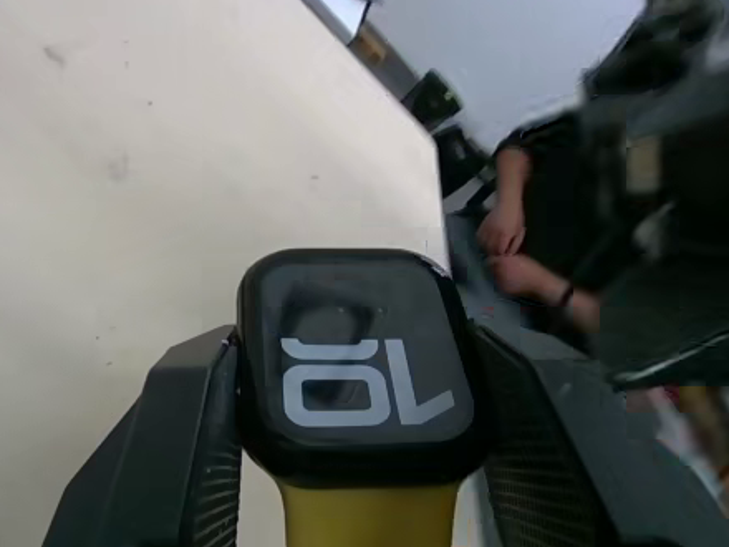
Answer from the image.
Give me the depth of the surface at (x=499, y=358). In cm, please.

Maybe 8.9 cm.

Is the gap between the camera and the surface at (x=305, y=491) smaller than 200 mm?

Yes

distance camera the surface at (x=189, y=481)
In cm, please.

Roughly 6.2 cm from the viewpoint.

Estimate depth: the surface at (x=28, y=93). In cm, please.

That's 22.0 cm.

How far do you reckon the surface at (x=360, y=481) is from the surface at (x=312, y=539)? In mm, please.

About 11 mm.

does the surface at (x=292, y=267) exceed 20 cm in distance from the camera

No

